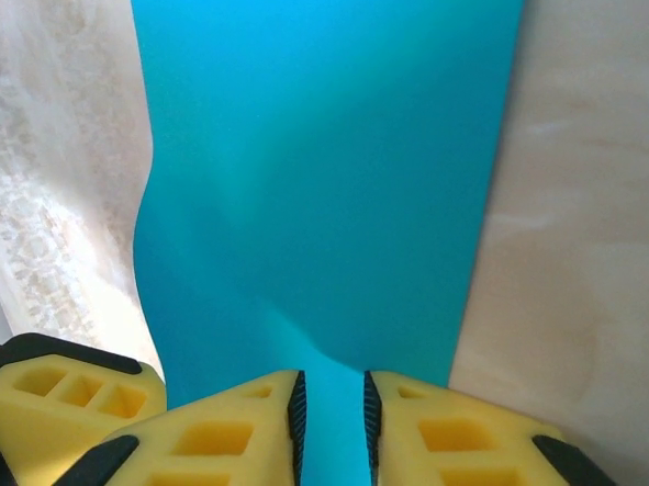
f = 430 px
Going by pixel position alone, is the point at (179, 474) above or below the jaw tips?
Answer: below
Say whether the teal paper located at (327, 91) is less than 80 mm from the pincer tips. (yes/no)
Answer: yes
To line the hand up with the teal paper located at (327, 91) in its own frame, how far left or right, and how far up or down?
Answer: left 2 mm; up 61 mm
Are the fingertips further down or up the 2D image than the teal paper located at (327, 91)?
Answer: down
